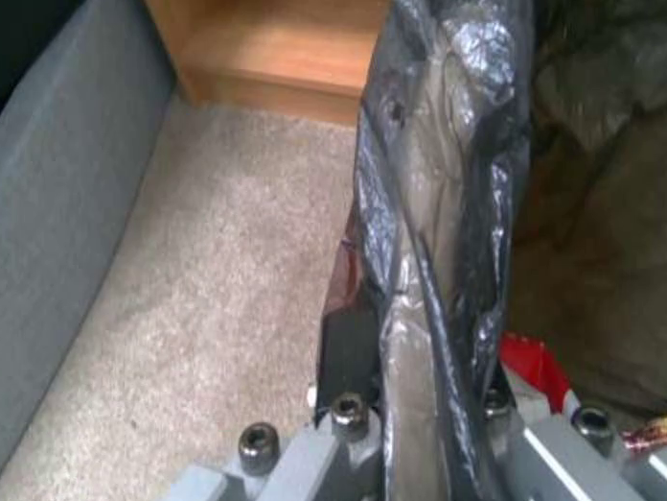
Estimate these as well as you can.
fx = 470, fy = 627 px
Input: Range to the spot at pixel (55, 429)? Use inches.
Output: Looks like 22.8 in.
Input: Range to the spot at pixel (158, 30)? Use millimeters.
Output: Roughly 680 mm.
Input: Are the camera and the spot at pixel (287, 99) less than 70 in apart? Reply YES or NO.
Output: YES
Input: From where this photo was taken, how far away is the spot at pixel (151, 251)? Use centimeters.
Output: Its depth is about 66.3 cm.
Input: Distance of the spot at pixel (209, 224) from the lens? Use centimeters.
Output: 66.5 cm, roughly.
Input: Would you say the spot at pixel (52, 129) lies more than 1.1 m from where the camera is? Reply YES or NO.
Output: NO
